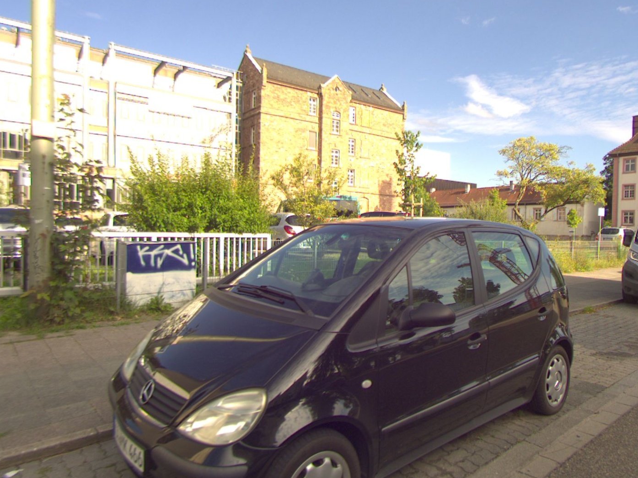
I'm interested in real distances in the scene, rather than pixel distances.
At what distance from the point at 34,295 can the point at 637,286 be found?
35.2ft

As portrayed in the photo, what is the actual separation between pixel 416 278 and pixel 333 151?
52.7 meters

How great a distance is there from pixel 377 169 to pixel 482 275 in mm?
58263

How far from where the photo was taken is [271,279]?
3.25 metres

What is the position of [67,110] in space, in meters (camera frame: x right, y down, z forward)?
(-3.34, -1.65, 6.17)

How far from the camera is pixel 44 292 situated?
5973 millimetres

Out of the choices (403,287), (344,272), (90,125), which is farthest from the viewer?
(90,125)

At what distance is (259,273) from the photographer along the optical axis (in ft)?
11.1

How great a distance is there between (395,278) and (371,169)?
5642 cm

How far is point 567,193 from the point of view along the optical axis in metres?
18.3

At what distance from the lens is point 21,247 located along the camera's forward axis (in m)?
6.20

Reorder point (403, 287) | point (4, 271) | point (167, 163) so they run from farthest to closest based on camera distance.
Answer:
1. point (167, 163)
2. point (4, 271)
3. point (403, 287)

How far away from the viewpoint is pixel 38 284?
19.9ft

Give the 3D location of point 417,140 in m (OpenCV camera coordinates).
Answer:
(3.28, -3.15, 14.84)

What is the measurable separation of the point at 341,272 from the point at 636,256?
8.98 meters

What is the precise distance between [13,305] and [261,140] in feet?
150

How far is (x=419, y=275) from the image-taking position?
4.33 metres

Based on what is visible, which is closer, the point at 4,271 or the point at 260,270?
the point at 260,270

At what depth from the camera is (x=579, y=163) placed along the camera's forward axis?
19.5 m

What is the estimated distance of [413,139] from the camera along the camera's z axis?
14.5 meters

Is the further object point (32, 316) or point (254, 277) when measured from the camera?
point (32, 316)

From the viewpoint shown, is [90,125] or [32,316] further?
[90,125]

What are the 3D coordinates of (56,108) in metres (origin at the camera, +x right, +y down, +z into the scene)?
(-3.38, -1.63, 6.02)
